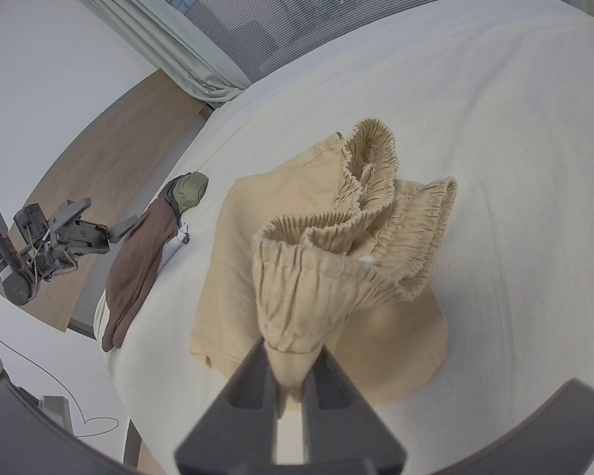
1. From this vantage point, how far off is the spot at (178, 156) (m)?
0.984 metres
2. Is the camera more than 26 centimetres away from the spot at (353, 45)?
yep
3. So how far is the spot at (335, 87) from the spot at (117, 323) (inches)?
28.4 inches
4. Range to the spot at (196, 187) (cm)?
46.4 centimetres
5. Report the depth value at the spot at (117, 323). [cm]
36.0 centimetres
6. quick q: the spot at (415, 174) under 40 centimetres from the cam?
yep
